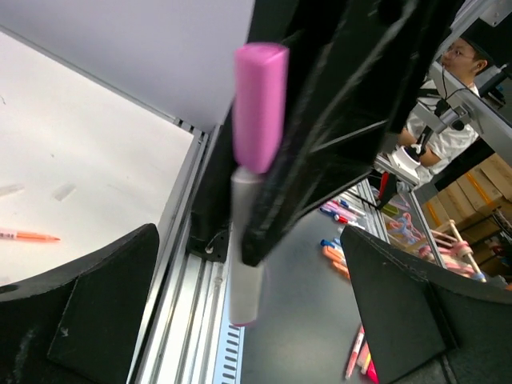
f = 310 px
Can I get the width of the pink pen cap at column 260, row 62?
about 1.3 cm
